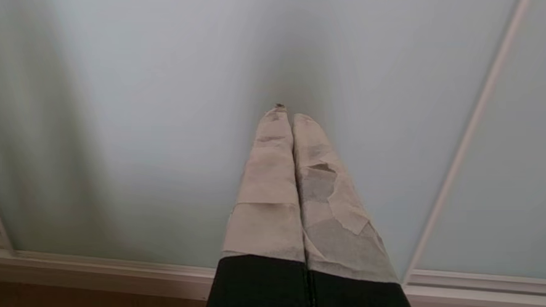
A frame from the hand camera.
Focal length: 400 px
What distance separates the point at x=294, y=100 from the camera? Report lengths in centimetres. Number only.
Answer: 54.8
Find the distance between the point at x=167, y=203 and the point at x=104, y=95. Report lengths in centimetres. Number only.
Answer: 21.2
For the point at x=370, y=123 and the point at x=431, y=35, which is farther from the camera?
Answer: point at x=370, y=123
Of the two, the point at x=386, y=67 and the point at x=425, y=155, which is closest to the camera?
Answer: point at x=386, y=67
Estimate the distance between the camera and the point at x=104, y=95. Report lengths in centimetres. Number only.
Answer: 55.4
